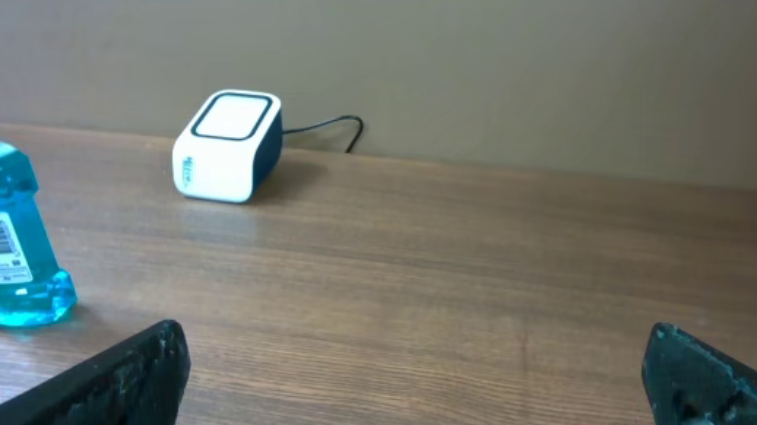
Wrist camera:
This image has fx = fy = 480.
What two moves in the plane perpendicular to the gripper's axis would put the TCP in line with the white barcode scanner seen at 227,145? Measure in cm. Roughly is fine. It's 20 centimetres left and 11 centimetres down.
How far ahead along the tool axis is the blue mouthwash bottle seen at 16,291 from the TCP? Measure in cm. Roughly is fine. The blue mouthwash bottle seen at 16,291: 18 centimetres.
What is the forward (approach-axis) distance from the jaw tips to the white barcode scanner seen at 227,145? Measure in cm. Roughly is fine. It's 39 centimetres.
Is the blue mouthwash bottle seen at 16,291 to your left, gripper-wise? Yes
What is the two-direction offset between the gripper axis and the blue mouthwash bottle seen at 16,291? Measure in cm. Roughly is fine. Go 27 centimetres left and 14 centimetres down.
